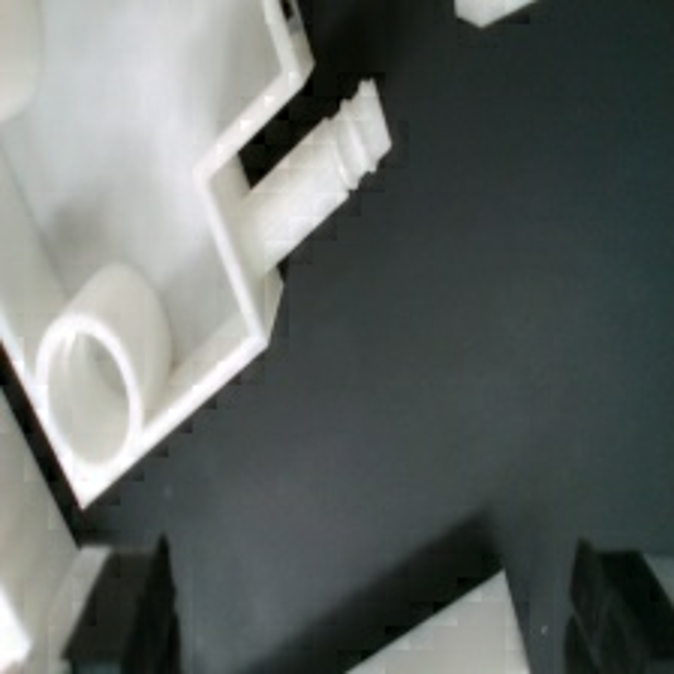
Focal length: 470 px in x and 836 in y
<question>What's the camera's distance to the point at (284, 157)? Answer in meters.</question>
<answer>0.157 meters</answer>
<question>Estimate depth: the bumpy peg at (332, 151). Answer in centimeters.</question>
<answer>13.6 centimeters</answer>
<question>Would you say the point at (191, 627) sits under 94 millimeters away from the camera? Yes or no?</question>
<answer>no</answer>
